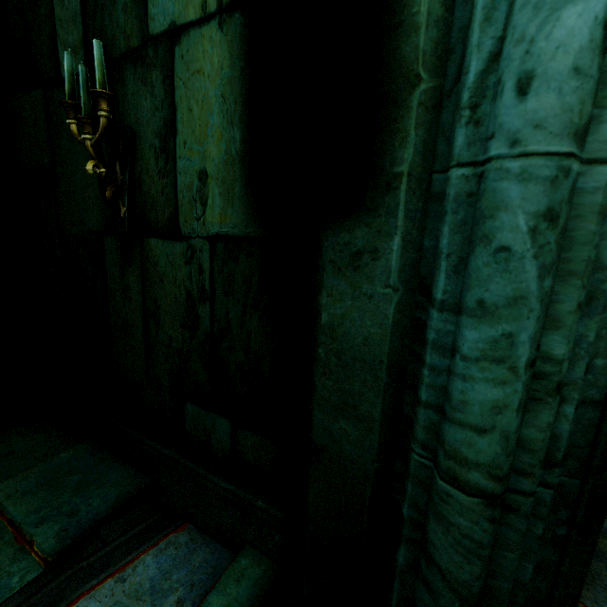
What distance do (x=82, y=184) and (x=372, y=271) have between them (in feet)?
8.02

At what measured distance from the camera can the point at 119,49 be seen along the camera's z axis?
1798mm

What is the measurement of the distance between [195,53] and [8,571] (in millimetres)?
2715

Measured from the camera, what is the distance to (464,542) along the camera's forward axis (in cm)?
60

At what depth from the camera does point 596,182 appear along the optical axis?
47cm

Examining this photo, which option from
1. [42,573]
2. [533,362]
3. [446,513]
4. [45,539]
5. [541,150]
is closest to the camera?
[541,150]

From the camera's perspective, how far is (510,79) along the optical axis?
46cm

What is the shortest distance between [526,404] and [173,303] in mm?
1863

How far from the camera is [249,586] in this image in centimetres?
143

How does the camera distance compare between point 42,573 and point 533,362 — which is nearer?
point 533,362

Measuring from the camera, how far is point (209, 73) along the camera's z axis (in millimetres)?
1516

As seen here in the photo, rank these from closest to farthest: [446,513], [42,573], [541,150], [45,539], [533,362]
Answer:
[541,150] → [533,362] → [446,513] → [42,573] → [45,539]

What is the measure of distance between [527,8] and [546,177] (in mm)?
242

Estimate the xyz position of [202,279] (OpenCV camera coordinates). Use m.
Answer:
(-0.59, -0.14, 1.77)

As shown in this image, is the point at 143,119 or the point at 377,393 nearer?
the point at 377,393

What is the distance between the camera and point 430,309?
642 millimetres

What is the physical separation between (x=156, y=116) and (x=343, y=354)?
5.92 ft

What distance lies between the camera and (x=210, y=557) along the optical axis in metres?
1.59

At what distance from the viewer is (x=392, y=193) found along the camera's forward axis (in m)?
0.65

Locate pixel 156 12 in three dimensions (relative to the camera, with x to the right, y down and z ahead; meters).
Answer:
(-0.79, -1.55, 1.62)

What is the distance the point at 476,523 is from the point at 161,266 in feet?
6.37

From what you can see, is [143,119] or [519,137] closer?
[519,137]

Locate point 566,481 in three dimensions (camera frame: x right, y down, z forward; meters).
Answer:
(0.56, 0.38, 0.65)
